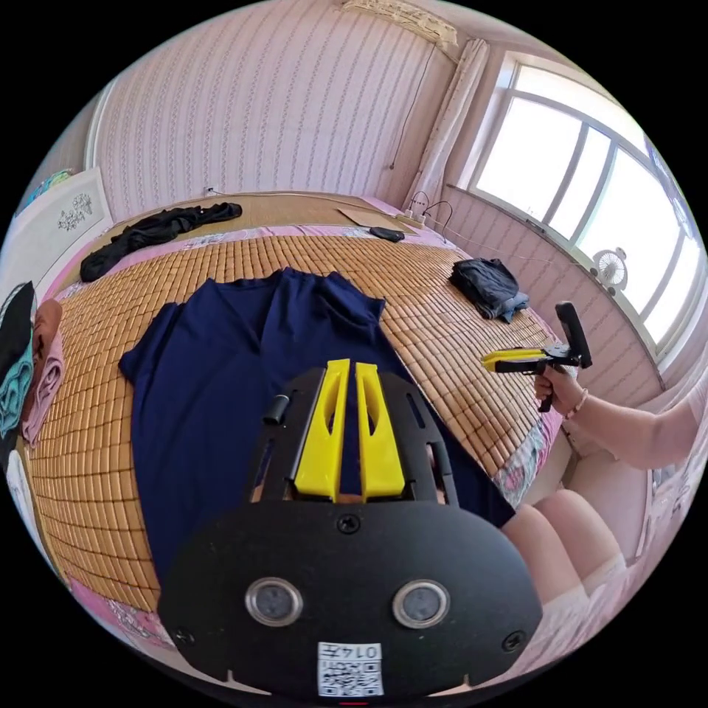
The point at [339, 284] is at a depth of 480 mm.
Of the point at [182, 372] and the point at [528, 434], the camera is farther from the point at [528, 434].
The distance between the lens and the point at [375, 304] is 471 mm.
